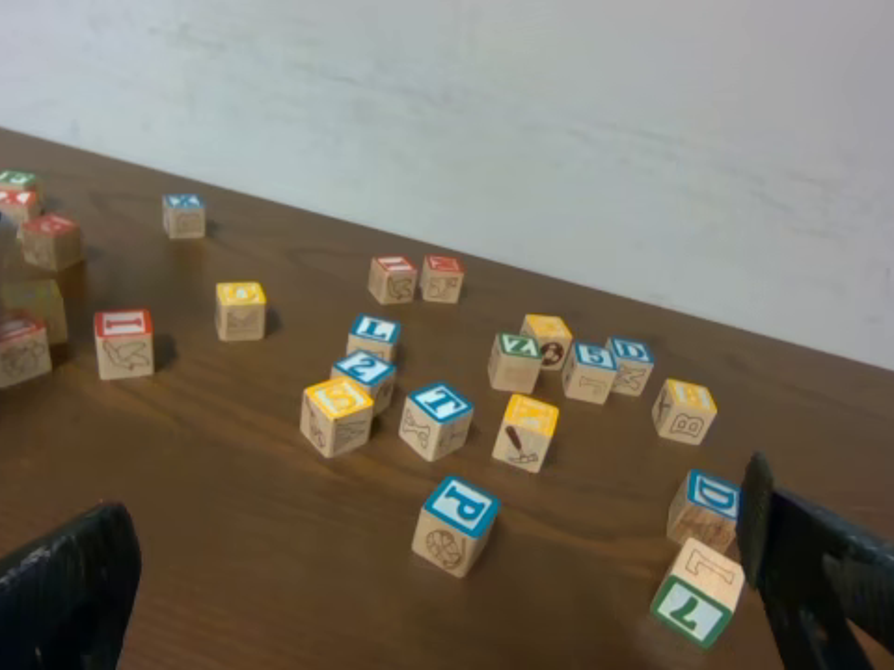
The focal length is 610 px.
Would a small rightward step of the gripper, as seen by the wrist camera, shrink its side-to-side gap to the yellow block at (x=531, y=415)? Yes
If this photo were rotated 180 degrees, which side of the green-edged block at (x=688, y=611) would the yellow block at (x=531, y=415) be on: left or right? Right
